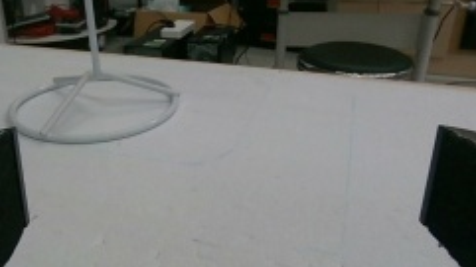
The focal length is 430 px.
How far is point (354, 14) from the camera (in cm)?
178.0
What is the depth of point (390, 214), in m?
0.215
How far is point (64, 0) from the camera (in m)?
2.698
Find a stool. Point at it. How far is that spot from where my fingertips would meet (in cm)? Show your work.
Where the fingertips would meet: at (211, 153), depth ≈ 11.2 cm
Stool: at (350, 58), depth ≈ 123.2 cm
Ahead = object depth - fingertip depth = 123.2 - 11.2 = 112.0 cm
Right of the fingertips ≈ 49.0 cm
Down from the fingertips ≈ -20.7 cm
Straight-line distance = sqrt(ahead^2 + right^2 + down^2) = sqrt(112.0^2 + 49.0^2 + (-20.7)^2) = 124.0 cm
